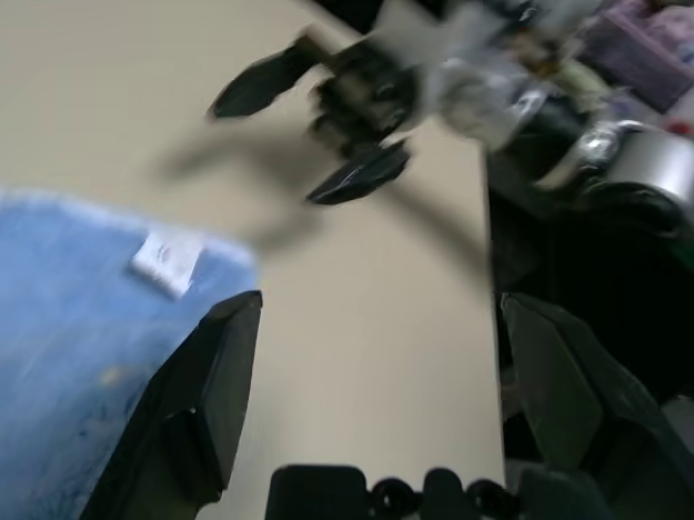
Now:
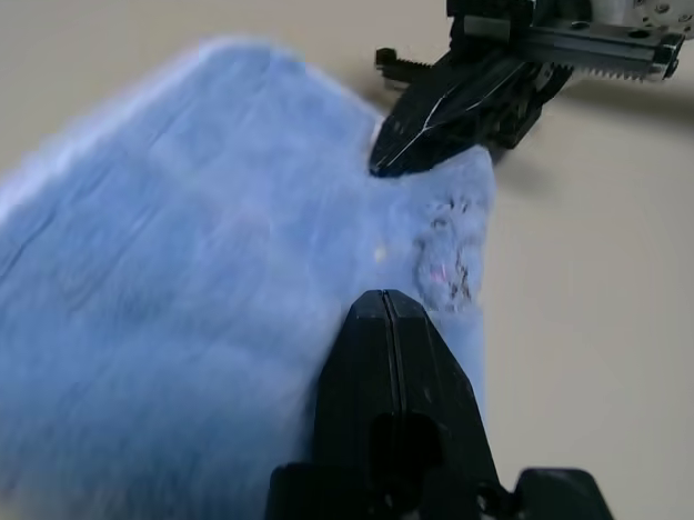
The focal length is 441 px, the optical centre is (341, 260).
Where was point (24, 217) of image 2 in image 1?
out of view
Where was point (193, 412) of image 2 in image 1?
out of view
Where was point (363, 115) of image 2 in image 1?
[136, 248]
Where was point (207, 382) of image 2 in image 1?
out of view
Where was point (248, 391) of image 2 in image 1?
out of view
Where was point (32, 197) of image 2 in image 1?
out of view
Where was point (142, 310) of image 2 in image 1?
out of view
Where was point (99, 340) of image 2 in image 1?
out of view
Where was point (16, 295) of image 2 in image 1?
out of view
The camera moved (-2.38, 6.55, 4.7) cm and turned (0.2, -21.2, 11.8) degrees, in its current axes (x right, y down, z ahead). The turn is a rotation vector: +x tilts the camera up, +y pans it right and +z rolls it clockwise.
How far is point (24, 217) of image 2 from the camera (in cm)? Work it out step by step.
Same point in image 1: out of view, so can't triangulate
Depth ≈ 11.7 cm
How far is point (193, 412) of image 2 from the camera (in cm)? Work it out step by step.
Same point in image 1: out of view, so can't triangulate
Depth ≈ 9.6 cm
